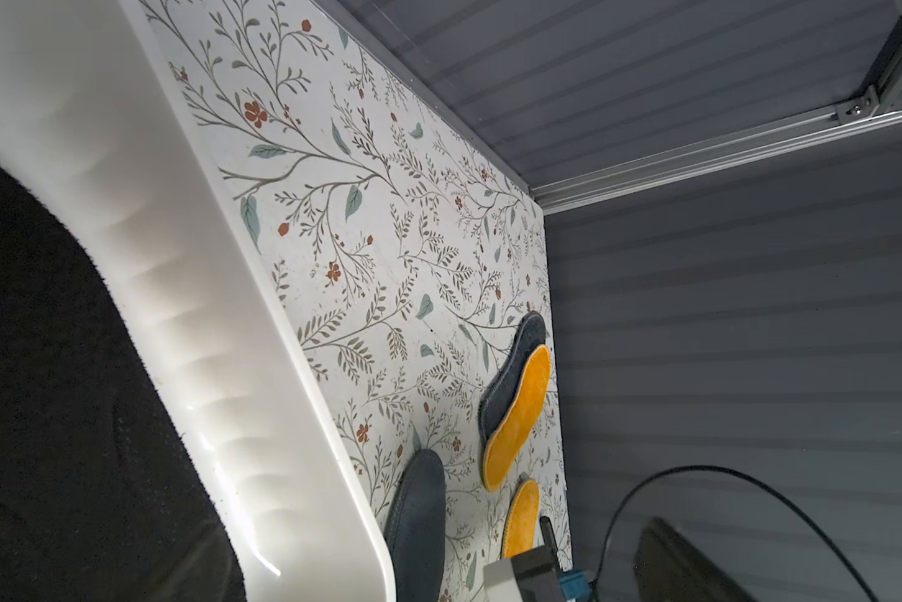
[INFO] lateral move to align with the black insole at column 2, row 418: Left 14 centimeters
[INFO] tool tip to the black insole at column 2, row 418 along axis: 4 centimeters
